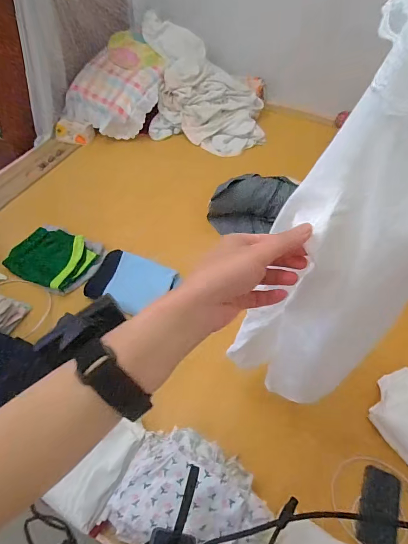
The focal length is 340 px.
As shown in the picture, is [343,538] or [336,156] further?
[343,538]

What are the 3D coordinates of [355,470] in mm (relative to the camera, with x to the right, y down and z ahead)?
(337, 442, 767)

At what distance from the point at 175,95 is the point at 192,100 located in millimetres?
77

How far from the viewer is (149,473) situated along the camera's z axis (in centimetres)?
68.3

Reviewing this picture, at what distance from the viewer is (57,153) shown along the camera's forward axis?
1.477m

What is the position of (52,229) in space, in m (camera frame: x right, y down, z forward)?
(-0.506, -0.140, 1.147)

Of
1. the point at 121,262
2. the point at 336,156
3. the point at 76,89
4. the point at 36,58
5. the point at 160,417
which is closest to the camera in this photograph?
the point at 336,156

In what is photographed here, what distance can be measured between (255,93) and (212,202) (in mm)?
682

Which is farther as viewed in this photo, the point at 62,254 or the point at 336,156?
the point at 62,254

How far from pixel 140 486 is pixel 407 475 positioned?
1.882 ft

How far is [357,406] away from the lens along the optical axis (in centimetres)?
83.2

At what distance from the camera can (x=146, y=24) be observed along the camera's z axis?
4.964 ft

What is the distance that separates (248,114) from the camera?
4.918 feet

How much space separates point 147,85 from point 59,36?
37.0cm

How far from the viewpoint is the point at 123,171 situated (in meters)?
1.522

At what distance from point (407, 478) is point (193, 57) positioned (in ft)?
5.346

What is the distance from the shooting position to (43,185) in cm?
143.2

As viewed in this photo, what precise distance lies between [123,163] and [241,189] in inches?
25.09

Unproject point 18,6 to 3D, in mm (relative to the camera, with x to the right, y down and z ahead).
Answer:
(-629, -897, 1164)

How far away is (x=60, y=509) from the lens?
0.681 metres

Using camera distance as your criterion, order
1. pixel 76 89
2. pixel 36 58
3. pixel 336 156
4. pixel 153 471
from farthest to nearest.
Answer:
pixel 76 89 > pixel 36 58 > pixel 153 471 > pixel 336 156

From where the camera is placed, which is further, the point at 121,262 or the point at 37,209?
the point at 37,209

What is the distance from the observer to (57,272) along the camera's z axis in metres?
1.060
